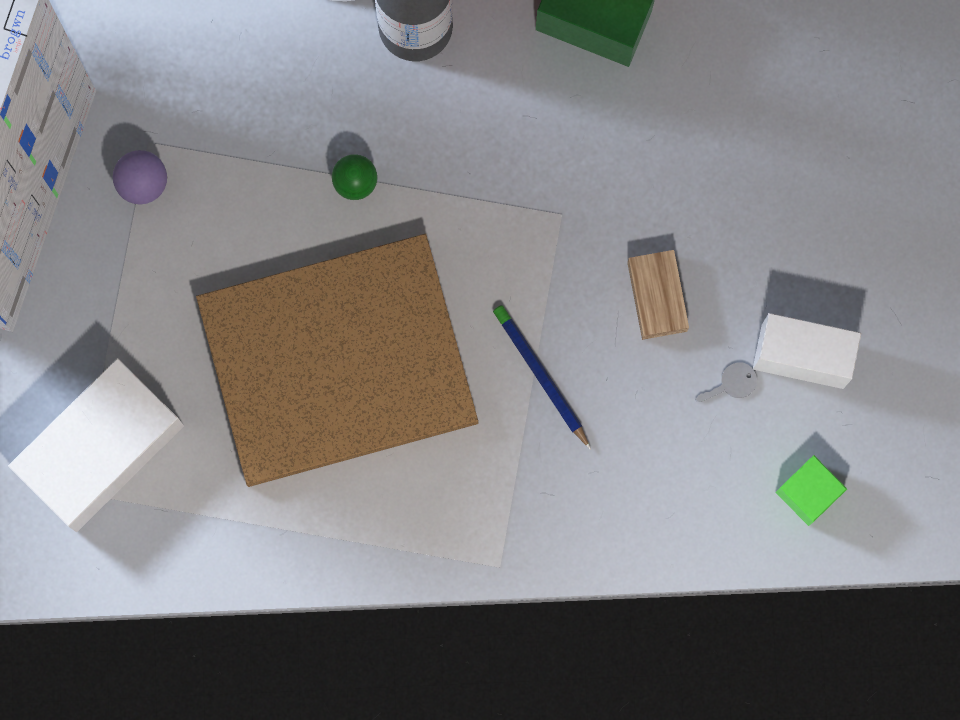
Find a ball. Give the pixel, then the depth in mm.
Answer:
[354,177], 2377 mm

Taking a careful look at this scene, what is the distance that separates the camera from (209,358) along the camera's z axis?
7.848 feet

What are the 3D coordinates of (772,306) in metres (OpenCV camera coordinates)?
(0.232, -0.042, 2.401)

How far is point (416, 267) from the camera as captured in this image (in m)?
2.38

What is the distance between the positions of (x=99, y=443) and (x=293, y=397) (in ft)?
0.51

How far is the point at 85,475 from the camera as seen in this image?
2.33 meters

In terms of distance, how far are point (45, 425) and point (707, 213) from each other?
550 mm

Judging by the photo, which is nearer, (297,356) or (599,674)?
(297,356)

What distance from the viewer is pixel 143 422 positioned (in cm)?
233.3

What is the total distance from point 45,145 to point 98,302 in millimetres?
160

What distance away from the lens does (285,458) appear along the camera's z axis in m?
2.36

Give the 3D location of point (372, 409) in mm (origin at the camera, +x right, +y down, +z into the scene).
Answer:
(-84, 39, 2365)

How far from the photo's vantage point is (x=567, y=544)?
237.3 cm

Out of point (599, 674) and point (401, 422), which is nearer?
point (401, 422)

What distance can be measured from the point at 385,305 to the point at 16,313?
29.1 cm

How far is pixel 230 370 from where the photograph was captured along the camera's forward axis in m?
2.37

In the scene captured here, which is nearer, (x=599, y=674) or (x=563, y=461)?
(x=563, y=461)

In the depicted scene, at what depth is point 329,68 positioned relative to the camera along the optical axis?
2.43 metres
